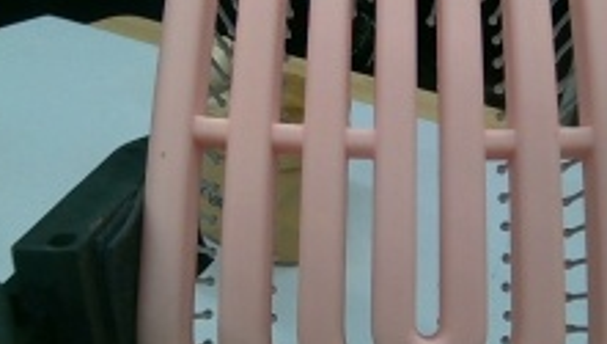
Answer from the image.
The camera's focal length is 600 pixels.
Operator: How far is the spot at pixel (550, 301) away from the spot at pixel (56, 23)? I need it in centimeters. Roughly is fine. Don't use digits.
Robot: Sixty-three centimetres
Operator: Identify whichever of the spot at pixel (396, 149) and the spot at pixel (56, 23) lies farther from the camera.
Robot: The spot at pixel (56, 23)
Operator: Which has the larger distance to the camera, the spot at pixel (550, 301) or the spot at pixel (17, 92)?
Robot: The spot at pixel (17, 92)
Operator: Please report the distance between the lens and the spot at pixel (240, 149). I need it in centimeters. Roughly is fine. Don't use digits.
Robot: Seven centimetres
Operator: Depth estimate for the spot at pixel (597, 28), please. I need it in centimeters. Roughly is fine. Don't use digits.
Robot: Seven centimetres
Operator: Give the depth of the spot at pixel (525, 315) relative to the camera. I need it in centimeters. Roughly is fine. Don't use digits.
Robot: Seven centimetres
